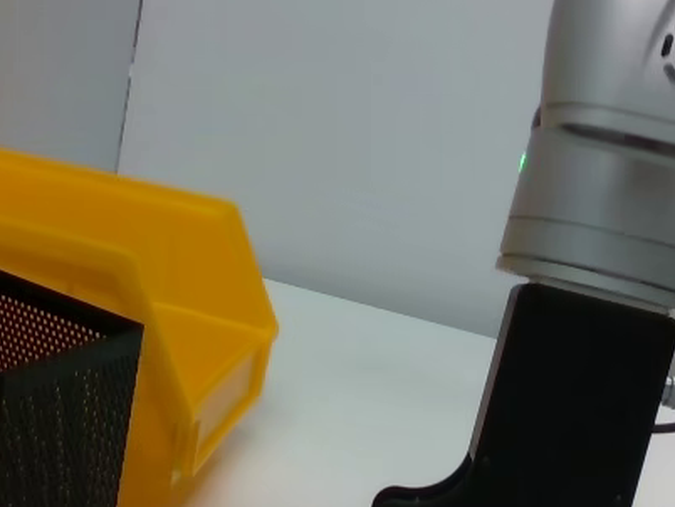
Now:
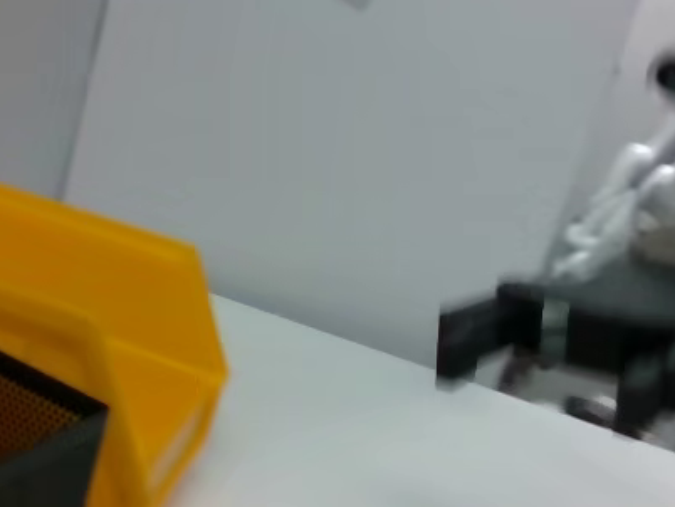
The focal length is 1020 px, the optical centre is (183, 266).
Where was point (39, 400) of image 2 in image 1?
[78, 327]
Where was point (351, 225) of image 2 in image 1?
[404, 201]
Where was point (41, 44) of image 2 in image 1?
[81, 40]
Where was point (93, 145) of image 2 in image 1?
[140, 141]
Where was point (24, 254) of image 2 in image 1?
[68, 223]
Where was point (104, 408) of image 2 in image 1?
[138, 327]
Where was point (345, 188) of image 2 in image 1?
[394, 164]
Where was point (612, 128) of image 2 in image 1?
out of view
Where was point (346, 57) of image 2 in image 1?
[386, 32]
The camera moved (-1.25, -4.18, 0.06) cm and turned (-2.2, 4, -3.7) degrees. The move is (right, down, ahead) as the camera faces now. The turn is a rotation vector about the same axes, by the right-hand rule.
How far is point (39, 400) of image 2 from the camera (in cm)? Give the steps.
In image 1: (78, 327)
Lens distortion: small
With the camera's turn undone = (78, 327) rotated by (2.2, -4, 3.7) degrees = (3, 279)
Shift in y = 279 - 400 = -121 px
Pixels from centre = 279 - 266 = 13 px
Depth = (focal length · move down - pixels from centre · move ahead) / shift = (1020 · (-4.18) - 13 · 0.06) / (-121) = (-4263.6 - 0.78) / (-121) = -4264.38 / (-121) = 35.2 cm
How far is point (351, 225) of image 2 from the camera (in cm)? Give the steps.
In image 1: (404, 201)
Lens distortion: small
With the camera's turn undone = (404, 201) rotated by (2.2, -4, 3.7) degrees = (336, 175)
Shift in y = 175 - 225 = -50 px
Pixels from centre = 175 - 266 = -91 px
Depth = (focal length · move down - pixels from centre · move ahead) / shift = (1020 · (-4.18) - (-91) · 0.06) / (-50) = (-4263.6 - (-5.46)) / (-50) = -4258.14 / (-50) = 85.2 cm
